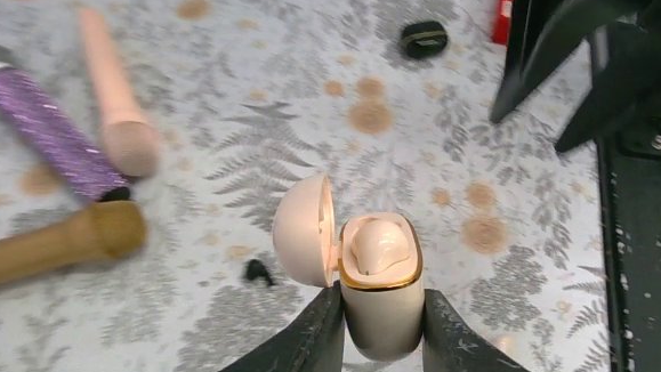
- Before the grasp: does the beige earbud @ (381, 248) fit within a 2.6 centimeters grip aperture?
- yes
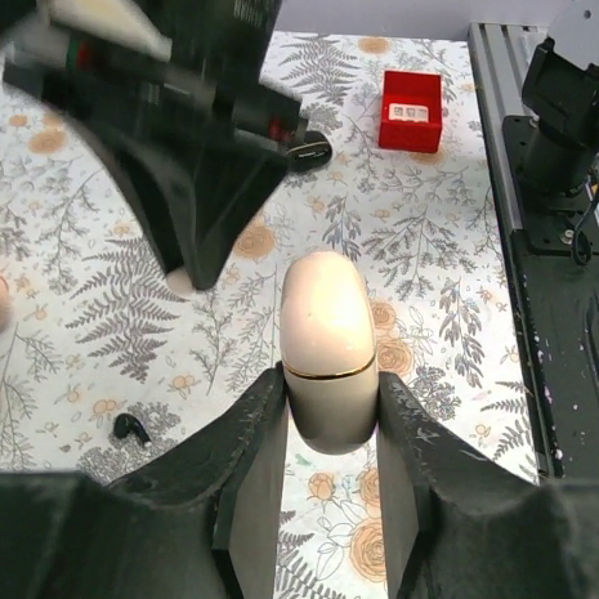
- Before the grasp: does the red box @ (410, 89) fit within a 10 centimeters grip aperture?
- yes
